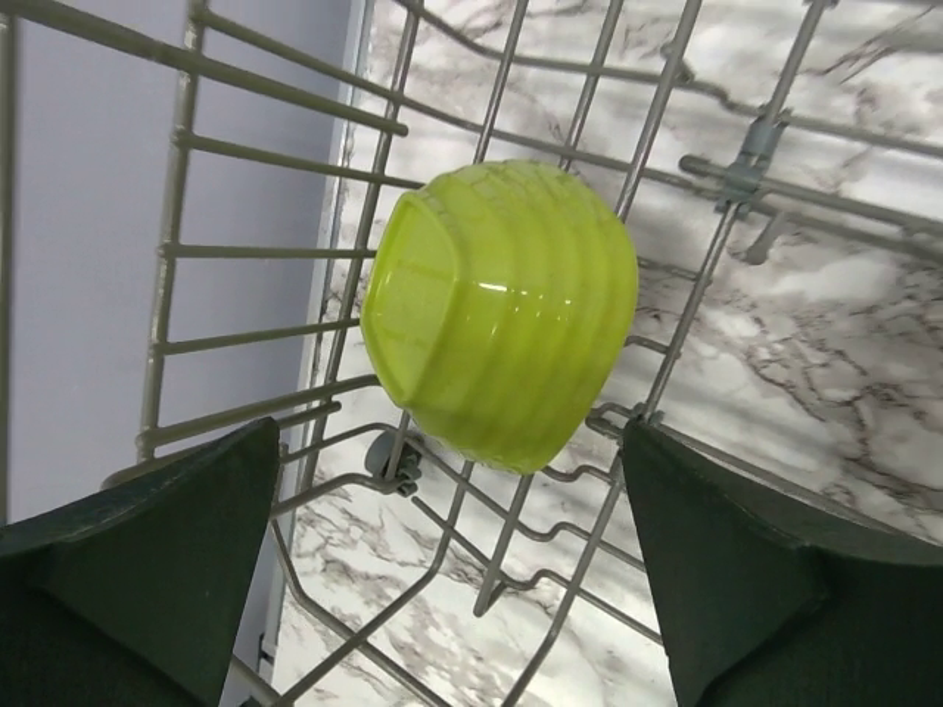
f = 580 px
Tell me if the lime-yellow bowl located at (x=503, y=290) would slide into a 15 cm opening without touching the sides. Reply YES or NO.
YES
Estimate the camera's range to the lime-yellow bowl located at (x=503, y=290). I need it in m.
approximately 0.158 m
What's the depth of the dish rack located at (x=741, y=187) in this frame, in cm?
approximately 19.3 cm
